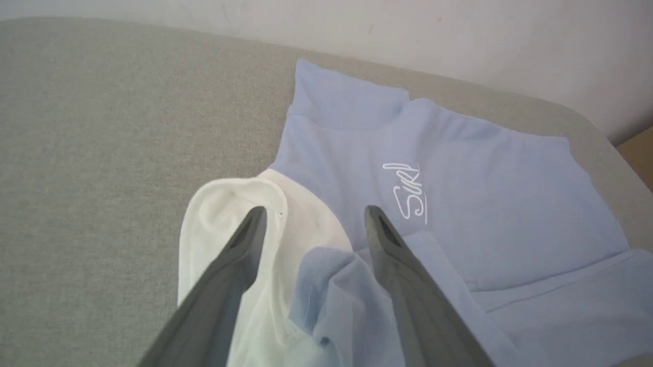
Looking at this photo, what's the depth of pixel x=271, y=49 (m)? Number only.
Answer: 0.343
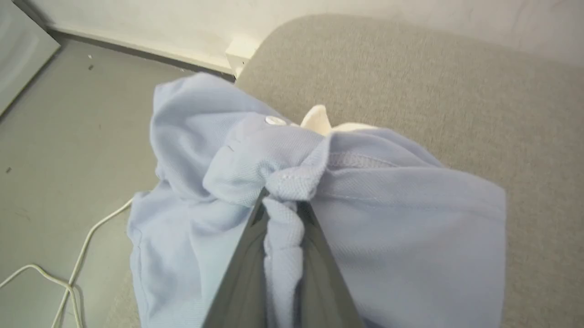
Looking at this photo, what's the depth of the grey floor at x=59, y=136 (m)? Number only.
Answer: 0.796
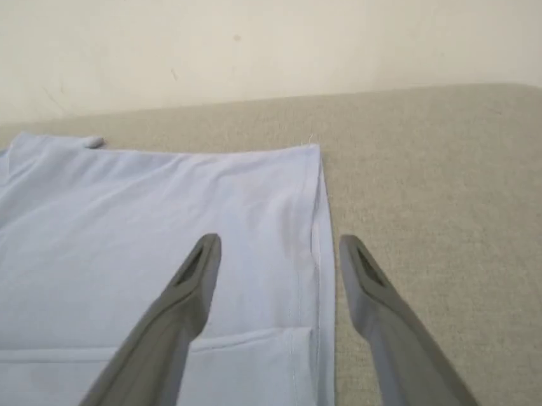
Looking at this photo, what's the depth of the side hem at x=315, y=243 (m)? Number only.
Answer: 0.240
